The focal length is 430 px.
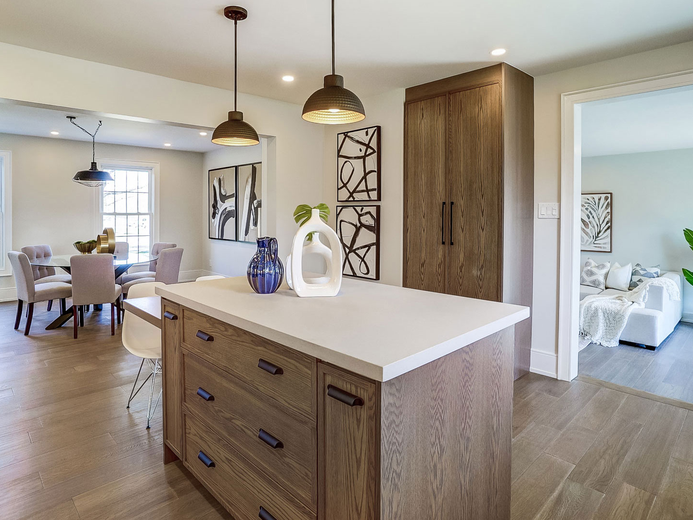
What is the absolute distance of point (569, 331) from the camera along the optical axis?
3271mm

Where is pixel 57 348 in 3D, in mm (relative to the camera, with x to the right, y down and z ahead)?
(-2694, 828, 3981)

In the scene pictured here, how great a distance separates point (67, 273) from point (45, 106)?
3.40 meters

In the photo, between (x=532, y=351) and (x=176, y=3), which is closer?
(x=176, y=3)

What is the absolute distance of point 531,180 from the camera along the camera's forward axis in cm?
339

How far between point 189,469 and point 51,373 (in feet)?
6.96

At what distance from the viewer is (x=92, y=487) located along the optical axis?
1.96 meters

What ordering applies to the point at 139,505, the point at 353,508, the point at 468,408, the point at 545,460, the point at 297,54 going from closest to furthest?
the point at 353,508 < the point at 468,408 < the point at 139,505 < the point at 545,460 < the point at 297,54

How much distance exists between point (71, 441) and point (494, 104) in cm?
344

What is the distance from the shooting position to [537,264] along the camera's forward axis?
3.42 meters

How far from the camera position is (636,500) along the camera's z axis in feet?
6.20

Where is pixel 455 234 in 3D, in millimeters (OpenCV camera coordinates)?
(875, -202, 3414)

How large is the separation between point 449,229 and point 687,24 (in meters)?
1.86

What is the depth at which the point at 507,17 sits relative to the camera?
2.43 meters

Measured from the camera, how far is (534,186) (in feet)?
11.2

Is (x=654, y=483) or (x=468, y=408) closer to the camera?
(x=468, y=408)

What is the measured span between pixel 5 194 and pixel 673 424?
25.2 feet

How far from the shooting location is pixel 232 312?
1.57 meters

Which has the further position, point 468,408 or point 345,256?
point 345,256

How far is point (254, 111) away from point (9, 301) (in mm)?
4828

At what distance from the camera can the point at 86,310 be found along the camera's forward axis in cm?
557

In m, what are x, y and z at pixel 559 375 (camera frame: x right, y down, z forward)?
(1.66, 0.89, 3.32)

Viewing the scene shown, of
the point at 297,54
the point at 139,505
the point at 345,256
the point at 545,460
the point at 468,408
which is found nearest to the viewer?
the point at 468,408
